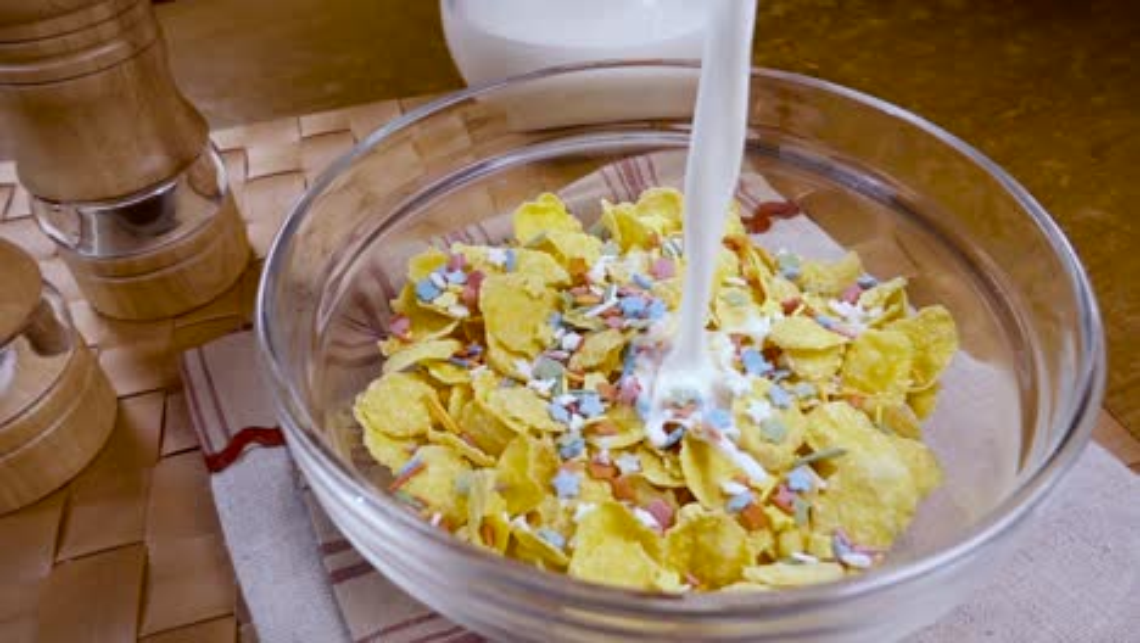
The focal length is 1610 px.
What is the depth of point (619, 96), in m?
0.499
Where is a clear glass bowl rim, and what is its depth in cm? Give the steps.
Pixel: (695, 600)
Edges: (264, 359), (1090, 425)
Size in the image = √((1090 − 264)² + (425 − 359)²) = 829 px
True size ≈ 18.4 cm
Distance = focal length × true size / size in the image = 1610 × 18.4 / 829 = 35.7 cm
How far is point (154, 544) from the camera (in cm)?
44.0
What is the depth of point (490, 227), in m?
0.510
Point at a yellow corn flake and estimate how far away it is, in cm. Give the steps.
Pixel: (863, 478)
Edges: (834, 403), (890, 541)
Size in the image = √((890 − 834)² + (541 − 403)²) = 149 px
True size ≈ 3.7 cm
Distance = focal length × true size / size in the image = 1610 × 3.7 / 149 = 40.0 cm
